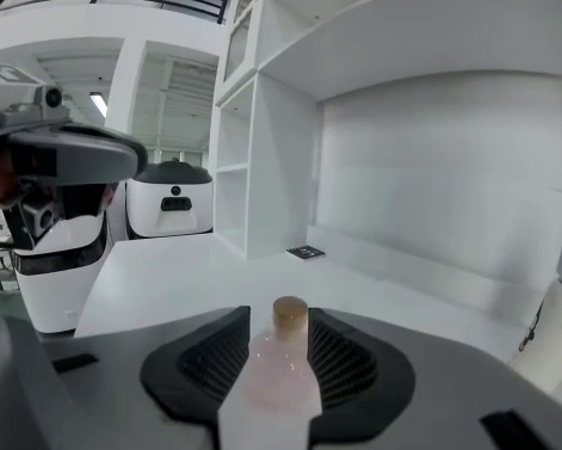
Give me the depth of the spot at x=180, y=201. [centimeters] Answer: 90.7 cm.
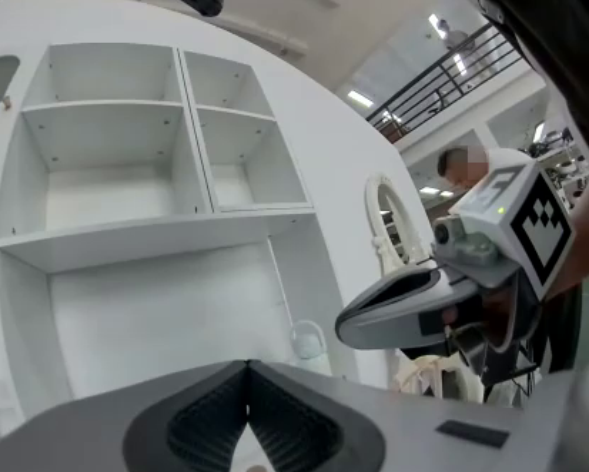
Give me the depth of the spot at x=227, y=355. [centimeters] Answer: 55.7 cm.
